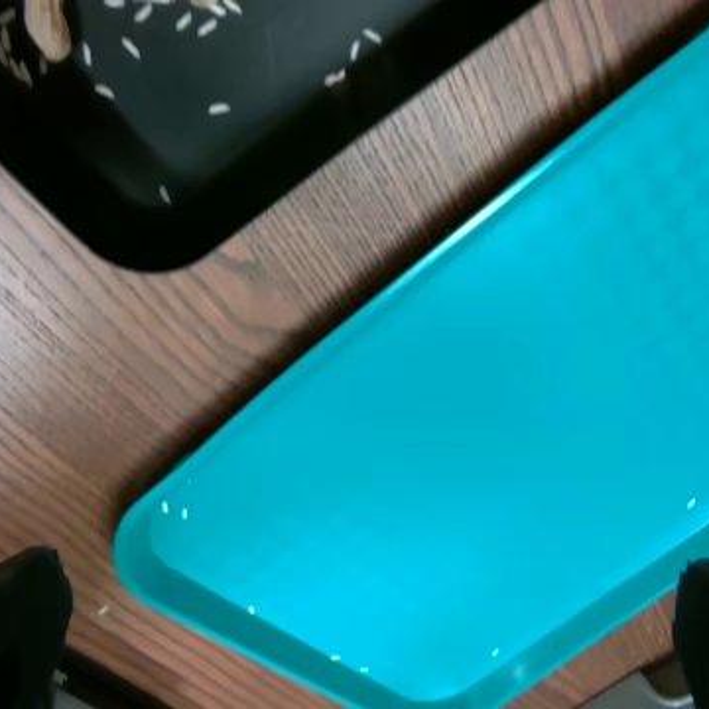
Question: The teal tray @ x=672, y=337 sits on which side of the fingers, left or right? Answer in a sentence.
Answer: The side of the gripper that the teal tray @ x=672, y=337 is on is the right.

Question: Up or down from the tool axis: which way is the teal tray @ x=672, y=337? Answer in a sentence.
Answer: For pointing at the teal tray @ x=672, y=337, the required vertical shift in the gripper's frame is down.

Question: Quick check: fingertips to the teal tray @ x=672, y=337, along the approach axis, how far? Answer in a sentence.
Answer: Along where the gripper points, the separation between its tips and the teal tray @ x=672, y=337 is 0.221 m.

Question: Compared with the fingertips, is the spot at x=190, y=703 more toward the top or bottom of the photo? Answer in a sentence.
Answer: The spot at x=190, y=703 is closer to the bottom edge than the fingertips.

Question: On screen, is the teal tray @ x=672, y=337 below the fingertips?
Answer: No.

